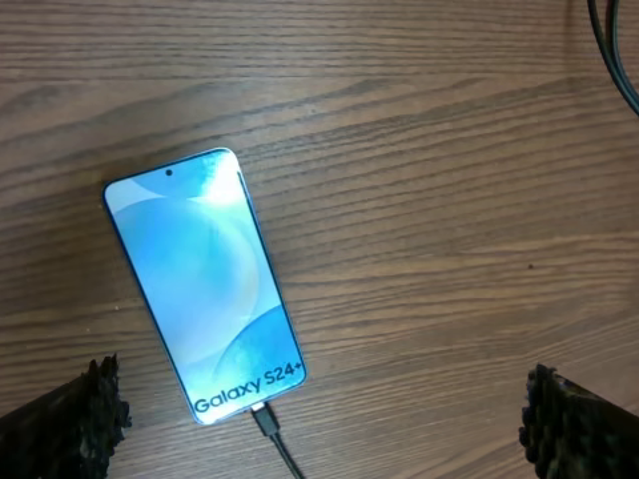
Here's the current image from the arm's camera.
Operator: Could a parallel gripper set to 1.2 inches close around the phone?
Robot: No.
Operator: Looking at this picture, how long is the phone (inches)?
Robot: About 6.1 inches.
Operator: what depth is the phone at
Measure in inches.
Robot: About 9.5 inches.
